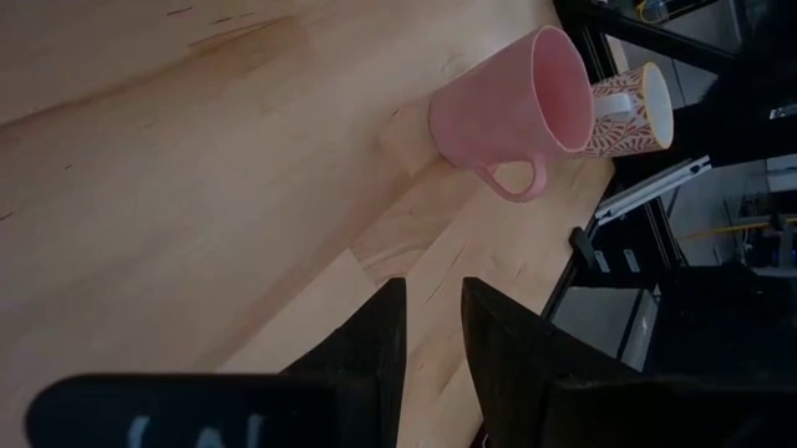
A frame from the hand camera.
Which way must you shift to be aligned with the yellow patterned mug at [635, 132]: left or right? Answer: right
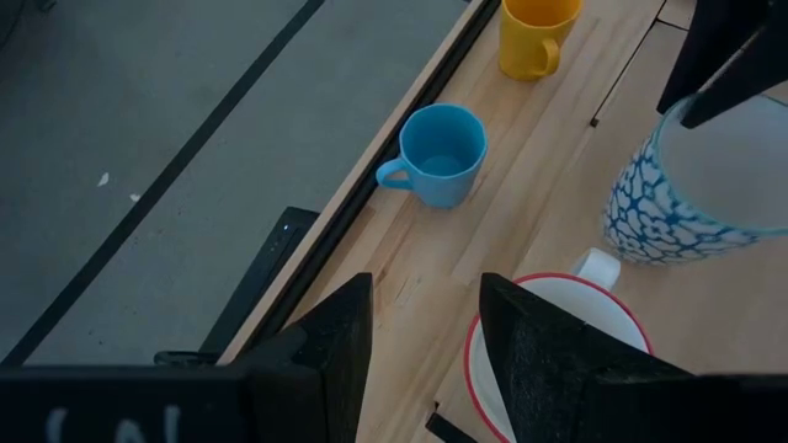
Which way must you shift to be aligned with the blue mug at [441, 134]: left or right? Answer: right
